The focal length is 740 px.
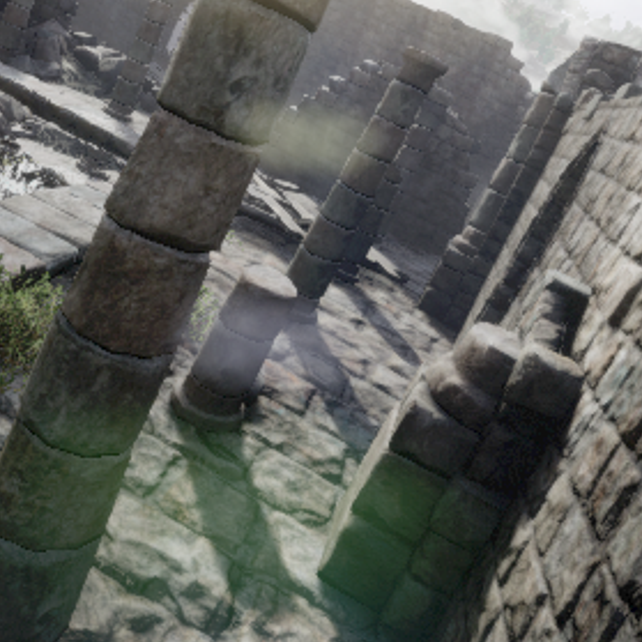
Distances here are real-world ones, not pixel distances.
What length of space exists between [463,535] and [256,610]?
152 centimetres

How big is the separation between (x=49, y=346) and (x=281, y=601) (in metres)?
3.11

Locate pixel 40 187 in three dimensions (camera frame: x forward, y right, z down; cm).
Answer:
(1108, -437, -212)

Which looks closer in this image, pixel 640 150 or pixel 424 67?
pixel 640 150

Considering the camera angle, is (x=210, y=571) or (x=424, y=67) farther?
(x=424, y=67)

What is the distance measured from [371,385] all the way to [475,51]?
21178 millimetres

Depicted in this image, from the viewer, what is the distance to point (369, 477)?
18.6ft

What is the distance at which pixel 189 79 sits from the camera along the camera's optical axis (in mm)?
2752

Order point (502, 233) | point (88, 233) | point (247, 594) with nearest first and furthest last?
point (247, 594)
point (88, 233)
point (502, 233)

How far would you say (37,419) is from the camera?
10.5 ft

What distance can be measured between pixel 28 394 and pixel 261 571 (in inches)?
117

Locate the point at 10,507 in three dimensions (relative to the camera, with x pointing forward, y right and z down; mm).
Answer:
(3311, -1370, 793)

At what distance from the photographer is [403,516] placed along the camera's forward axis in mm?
5689

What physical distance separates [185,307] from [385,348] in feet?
26.5

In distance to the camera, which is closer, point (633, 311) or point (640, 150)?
point (633, 311)

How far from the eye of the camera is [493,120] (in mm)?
27501

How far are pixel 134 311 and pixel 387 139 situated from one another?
7.03 meters

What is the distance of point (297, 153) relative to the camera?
19.6 meters

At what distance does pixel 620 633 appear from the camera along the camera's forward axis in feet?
10.4

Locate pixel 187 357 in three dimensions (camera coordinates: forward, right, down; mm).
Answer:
(7990, -1450, 344)

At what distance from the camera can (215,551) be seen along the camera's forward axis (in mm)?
5638

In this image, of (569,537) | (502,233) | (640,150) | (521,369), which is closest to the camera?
(569,537)

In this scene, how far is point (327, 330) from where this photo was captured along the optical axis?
10.6 meters
